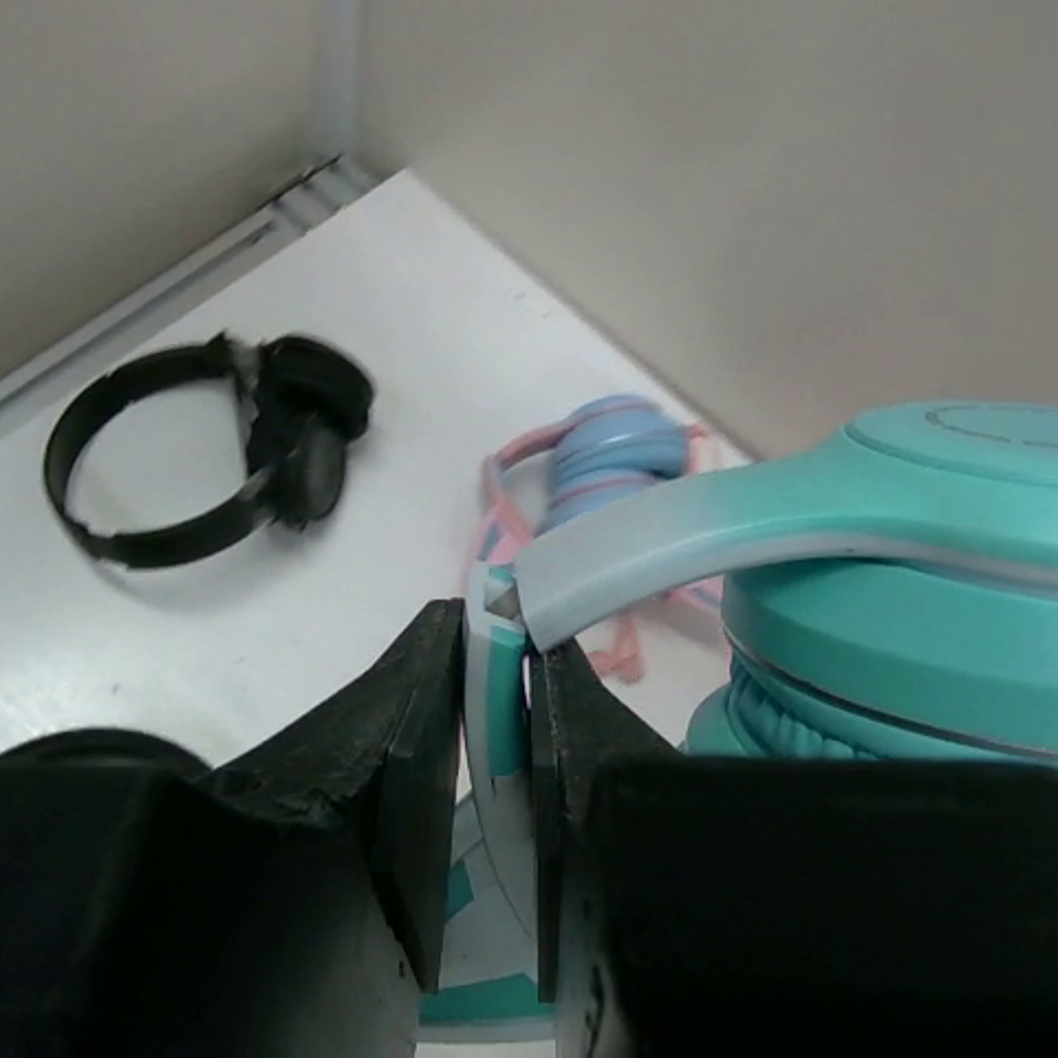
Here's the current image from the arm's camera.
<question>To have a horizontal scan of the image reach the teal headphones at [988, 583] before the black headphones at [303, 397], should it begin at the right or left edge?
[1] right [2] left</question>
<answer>[1] right</answer>
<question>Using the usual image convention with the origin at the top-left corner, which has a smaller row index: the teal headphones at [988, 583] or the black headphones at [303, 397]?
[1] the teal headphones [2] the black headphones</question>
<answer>[2] the black headphones</answer>
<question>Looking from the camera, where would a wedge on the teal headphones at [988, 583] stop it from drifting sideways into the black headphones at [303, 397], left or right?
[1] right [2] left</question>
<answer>[2] left</answer>
